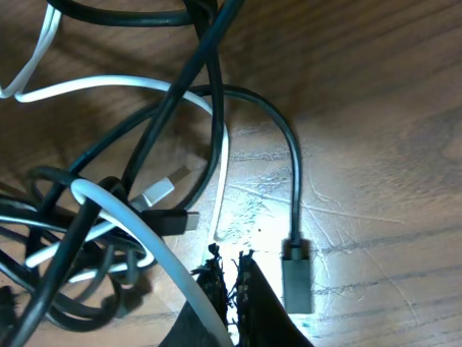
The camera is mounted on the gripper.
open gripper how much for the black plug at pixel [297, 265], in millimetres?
Approximately 14mm.

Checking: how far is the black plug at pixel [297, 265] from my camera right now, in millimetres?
Approximately 166mm.

